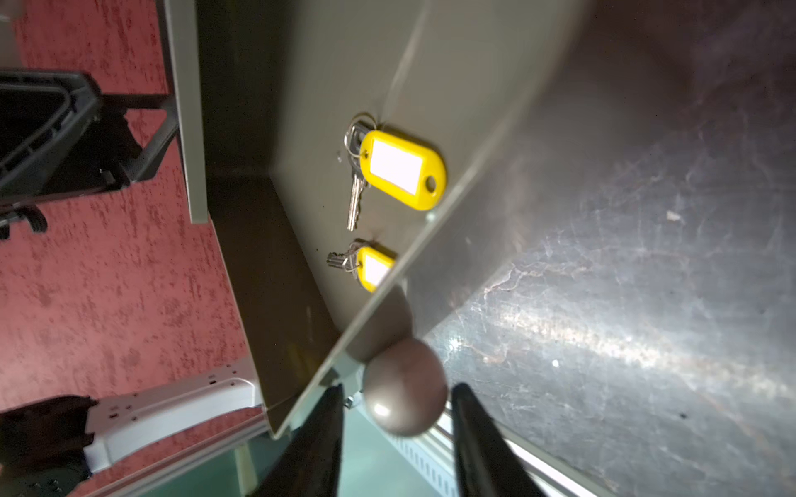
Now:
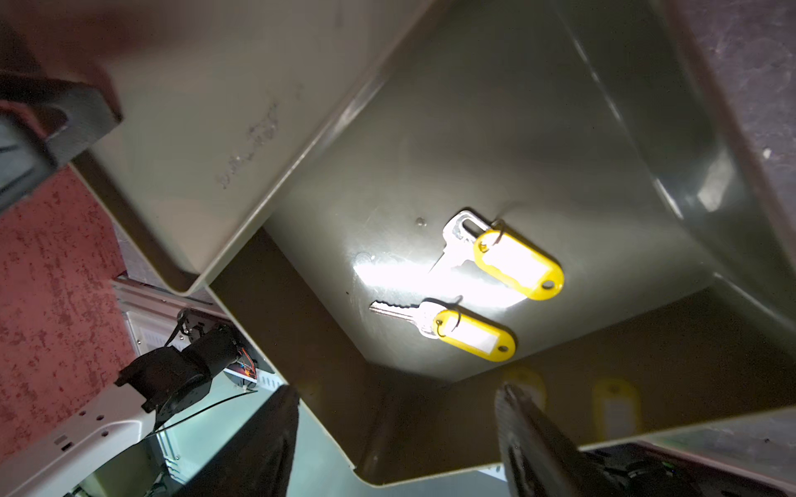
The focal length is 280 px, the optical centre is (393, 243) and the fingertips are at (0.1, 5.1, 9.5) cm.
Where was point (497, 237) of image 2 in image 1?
[376, 140]
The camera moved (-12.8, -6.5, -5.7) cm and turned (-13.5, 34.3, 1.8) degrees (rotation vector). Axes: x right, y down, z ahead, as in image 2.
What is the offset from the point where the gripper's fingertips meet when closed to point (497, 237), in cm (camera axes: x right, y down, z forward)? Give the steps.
Same point in image 1: (376, 140)
Lens distortion: small
With the camera's turn undone = (376, 140) rotated by (13.5, -34.3, -1.8) degrees = (148, 12)
Shift in x = 148 - 497 = -349 px
Pixels from centre = 148 - 393 = -245 px
Depth = (focal length × move right - pixels from centre × move ahead) / shift = (280 × (-12.8) - (-245) × (-5.7)) / (-349) = (-3584 - 1396.5) / (-349) = -4980.5 / (-349) = 14.3 cm
Right of the camera = (x - centre x) × depth / focal length = (497 - 393) × 14.3 / 280 = 5.3 cm
Down from the camera = (y - centre y) × depth / focal length = (237 - 243) × 14.3 / 280 = -0.3 cm
Offset = (right, down, depth) - fingertips = (5.3, -0.3, 14.3) - (0.1, 5.1, 9.5) = (5.2, -5.4, 4.8) cm
Between the fingers? no
